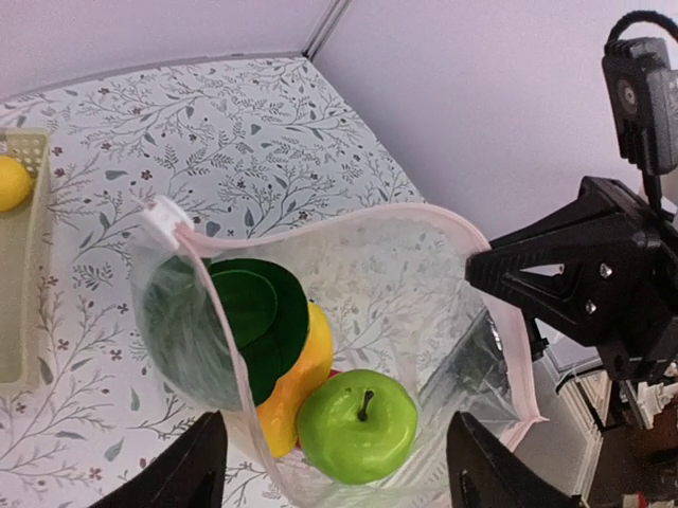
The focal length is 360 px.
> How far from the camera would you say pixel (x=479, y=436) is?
About 7.5 centimeters
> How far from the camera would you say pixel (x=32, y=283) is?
About 26.8 centimeters
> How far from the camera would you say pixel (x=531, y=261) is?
About 14.1 centimeters
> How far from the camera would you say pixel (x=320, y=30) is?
About 78.2 centimeters
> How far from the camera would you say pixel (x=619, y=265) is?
About 12.3 centimeters
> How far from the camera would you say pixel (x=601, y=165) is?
About 51.9 centimeters
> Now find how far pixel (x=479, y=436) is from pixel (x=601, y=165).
About 65.8 centimeters
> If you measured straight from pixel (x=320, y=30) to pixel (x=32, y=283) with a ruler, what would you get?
About 81.5 centimeters
